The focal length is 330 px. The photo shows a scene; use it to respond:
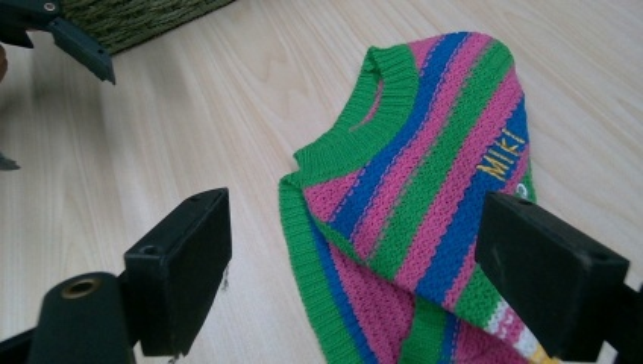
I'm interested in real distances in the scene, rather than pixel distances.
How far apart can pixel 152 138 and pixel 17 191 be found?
0.359 feet

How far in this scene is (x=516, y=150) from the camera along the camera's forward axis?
171mm

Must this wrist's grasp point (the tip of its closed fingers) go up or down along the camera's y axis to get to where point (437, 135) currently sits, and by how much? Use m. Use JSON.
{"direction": "up", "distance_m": 0.033}

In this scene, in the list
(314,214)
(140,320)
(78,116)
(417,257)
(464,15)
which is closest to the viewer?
(140,320)

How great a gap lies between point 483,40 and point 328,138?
0.369ft

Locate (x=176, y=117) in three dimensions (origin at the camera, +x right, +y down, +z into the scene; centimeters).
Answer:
(-11.2, -5.0, 25.4)

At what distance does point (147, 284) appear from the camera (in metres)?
0.063

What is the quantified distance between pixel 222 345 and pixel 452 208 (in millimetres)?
144

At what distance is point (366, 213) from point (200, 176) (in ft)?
0.390

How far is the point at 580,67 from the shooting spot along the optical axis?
0.712ft

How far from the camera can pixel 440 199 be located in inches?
6.89

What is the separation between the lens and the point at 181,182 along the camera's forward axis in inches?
9.00

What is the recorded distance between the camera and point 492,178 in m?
0.167

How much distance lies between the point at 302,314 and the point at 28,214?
21.6 cm

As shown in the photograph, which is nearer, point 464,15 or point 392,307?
point 392,307

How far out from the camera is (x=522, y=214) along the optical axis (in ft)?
0.258

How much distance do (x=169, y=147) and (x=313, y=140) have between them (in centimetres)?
10.8

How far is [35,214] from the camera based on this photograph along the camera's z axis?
237 millimetres

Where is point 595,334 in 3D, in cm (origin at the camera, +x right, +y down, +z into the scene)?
(5.4, 3.0, 6.4)

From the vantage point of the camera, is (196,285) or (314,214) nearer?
(196,285)

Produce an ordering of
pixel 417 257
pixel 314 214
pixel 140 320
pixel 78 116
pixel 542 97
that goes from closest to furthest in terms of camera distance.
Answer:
pixel 140 320, pixel 417 257, pixel 314 214, pixel 542 97, pixel 78 116

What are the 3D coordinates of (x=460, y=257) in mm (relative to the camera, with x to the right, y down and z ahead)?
(66, 36, 156)

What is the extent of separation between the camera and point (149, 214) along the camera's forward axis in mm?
222

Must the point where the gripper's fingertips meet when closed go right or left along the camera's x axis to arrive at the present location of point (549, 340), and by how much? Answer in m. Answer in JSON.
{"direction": "right", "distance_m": 0.040}

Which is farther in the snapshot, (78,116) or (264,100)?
(78,116)

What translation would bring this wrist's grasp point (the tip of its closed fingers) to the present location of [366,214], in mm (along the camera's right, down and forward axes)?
(16, 12, 70)

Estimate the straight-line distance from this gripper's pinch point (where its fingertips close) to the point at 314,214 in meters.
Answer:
0.076
